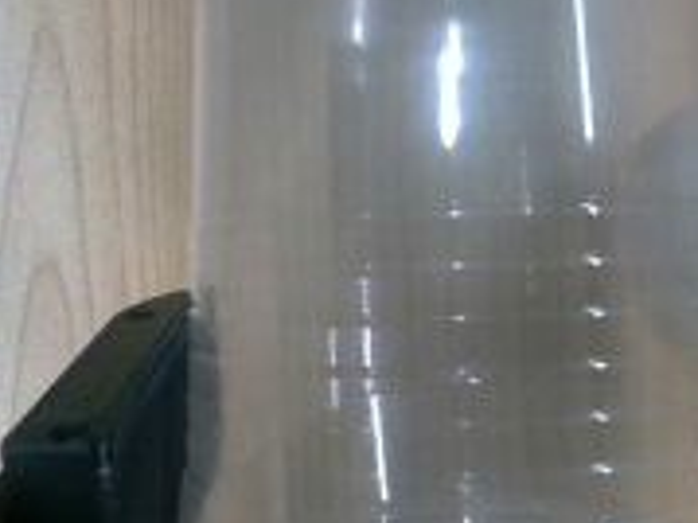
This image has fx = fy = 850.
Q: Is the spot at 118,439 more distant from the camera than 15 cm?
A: no
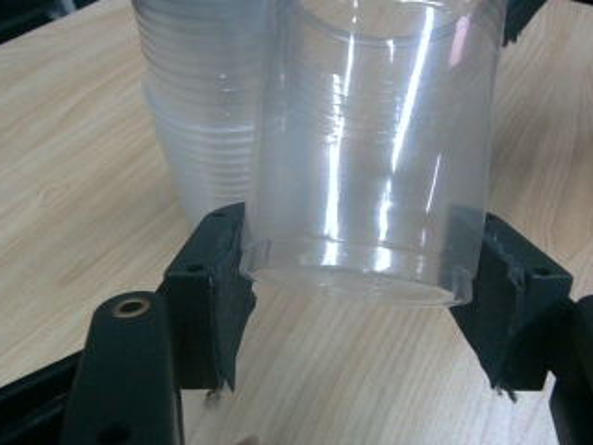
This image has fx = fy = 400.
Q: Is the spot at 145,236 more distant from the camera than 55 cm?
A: no
